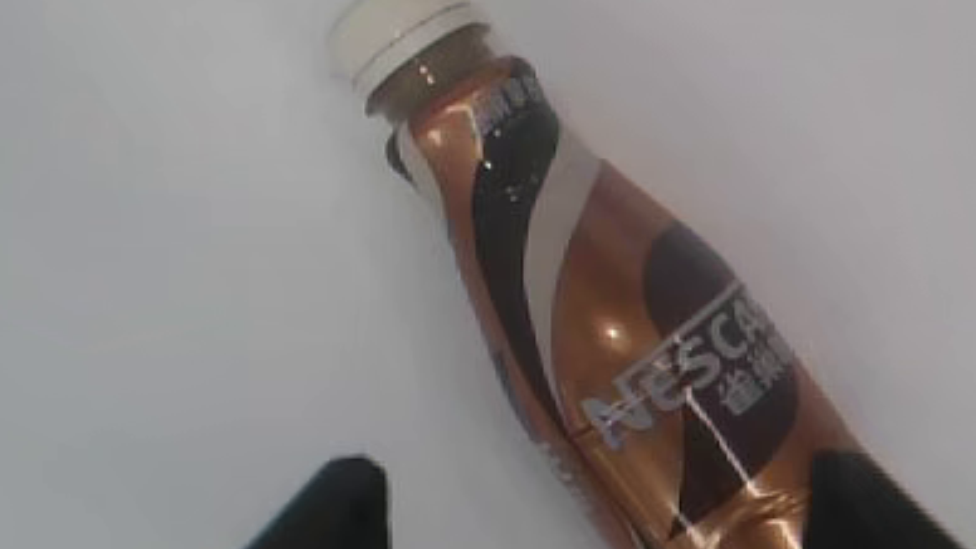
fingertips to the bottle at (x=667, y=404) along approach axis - 4.5 inches
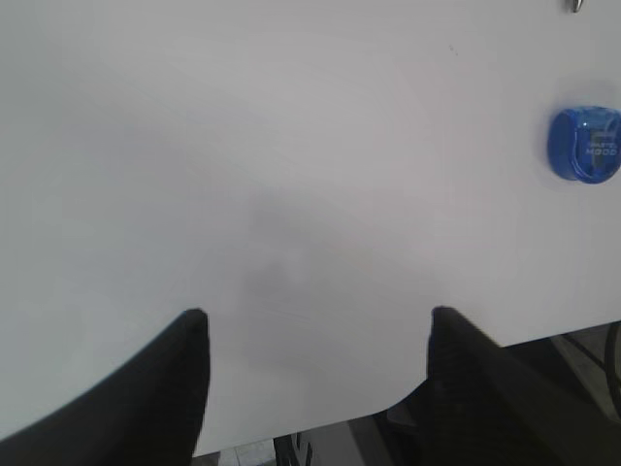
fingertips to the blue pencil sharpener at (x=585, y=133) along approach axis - 5.6 inches
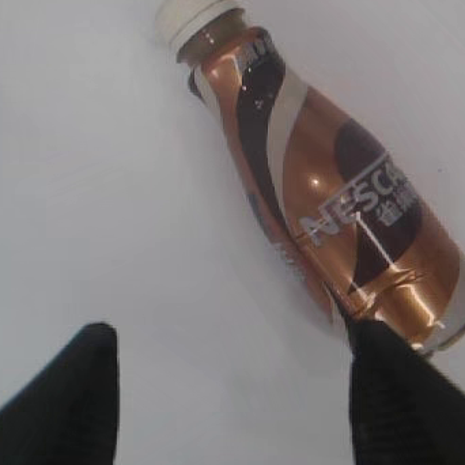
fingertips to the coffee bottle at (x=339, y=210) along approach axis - 4.7 inches
